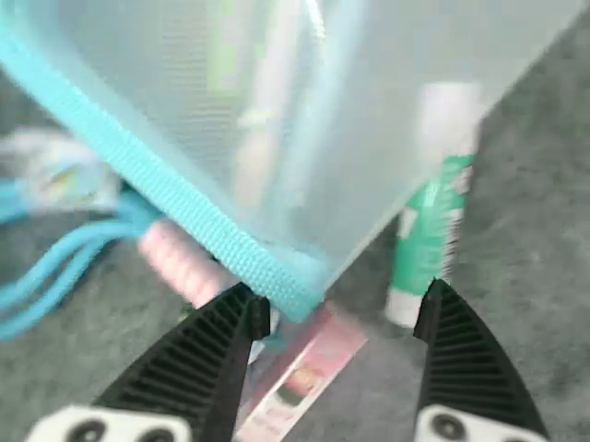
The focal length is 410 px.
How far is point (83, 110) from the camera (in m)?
0.13
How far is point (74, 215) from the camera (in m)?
0.16
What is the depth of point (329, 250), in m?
0.16
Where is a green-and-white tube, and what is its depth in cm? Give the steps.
Pixel: (430, 216)
Endpoints: (411, 326), (457, 83)
Span in the image = sqrt((457 - 411)^2 + (326 - 83)^2) = 247 px
Physical span ≈ 9.0 cm
Depth = focal length * physical span / span in the image = 410 * 9.0 / 247 = 14.9 cm
